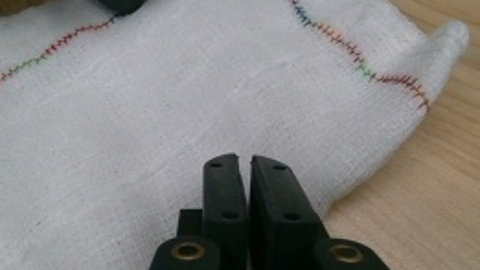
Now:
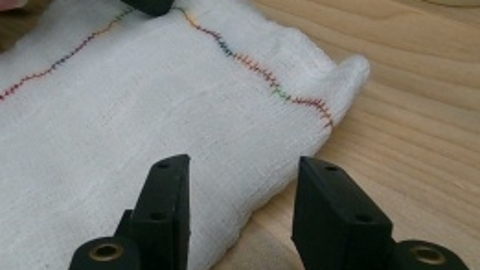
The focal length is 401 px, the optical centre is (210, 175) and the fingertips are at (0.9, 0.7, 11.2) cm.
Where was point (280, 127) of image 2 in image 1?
[364, 109]
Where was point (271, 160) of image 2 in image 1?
[356, 147]
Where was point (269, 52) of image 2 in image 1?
[354, 23]
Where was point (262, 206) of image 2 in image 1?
[345, 196]
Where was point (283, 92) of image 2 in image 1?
[368, 69]
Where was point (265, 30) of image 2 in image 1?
out of view
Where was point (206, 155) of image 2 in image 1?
[285, 137]
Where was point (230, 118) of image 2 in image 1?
[310, 96]
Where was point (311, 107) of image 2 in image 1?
[399, 86]
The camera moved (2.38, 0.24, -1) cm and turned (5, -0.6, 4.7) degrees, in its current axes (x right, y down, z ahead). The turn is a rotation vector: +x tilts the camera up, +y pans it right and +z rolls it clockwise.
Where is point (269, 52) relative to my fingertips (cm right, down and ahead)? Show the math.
Same point in image 1: (354, 23)
Lens distortion: small
Corrected for the turn = (354, 23) rotated by (-5, 0.6, -4.7) degrees = (343, 50)
Disparity in x = 343 − 269 = 74 px
Pixels from centre = 343 − 210 = 133 px
Depth = (focal length × move right − pixels from centre × move ahead) / disparity = (401 × 2.38 − 133 × (-1)) / 74 = (954.38 − (-133)) / 74 = 1087.38 / 74 = 14.7 cm
Right of the camera = (x − centre x) × depth / focal length = (269 − 210) × 14.7 / 401 = 2.2 cm
Down from the camera = (y − centre y) × depth / focal length = (52 − 175) × 14.7 / 401 = -4.5 cm
Offset = (right, down, depth) − fingertips = (2.2, -4.5, 14.7) − (0.9, 0.7, 11.2) = (1.3, -5.2, 3.5) cm
Would the fingertips close on that exact spot? no
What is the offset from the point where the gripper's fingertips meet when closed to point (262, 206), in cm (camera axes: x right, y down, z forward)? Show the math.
Same point in image 1: (345, 196)
Lens distortion: small
Corrected for the turn = (345, 196) rotated by (-5, 0.6, -4.7) degrees = (353, 220)
Disparity in x = 353 − 262 = 91 px
Pixels from centre = 353 − 210 = 143 px
Depth = (focal length × move right − pixels from centre × move ahead) / disparity = (401 × 2.38 − 143 × (-1)) / 91 = (954.38 − (-143)) / 91 = 1097.38 / 91 = 12.1 cm
Right of the camera = (x − centre x) × depth / focal length = (262 − 210) × 12.1 / 401 = 1.6 cm
Down from the camera = (y − centre y) × depth / focal length = (206 − 175) × 12.1 / 401 = 0.9 cm
Offset = (right, down, depth) − fingertips = (1.6, 0.9, 12.1) − (0.9, 0.7, 11.2) = (0.7, 0.2, 0.9) cm
Would the fingertips close on that exact spot? maybe
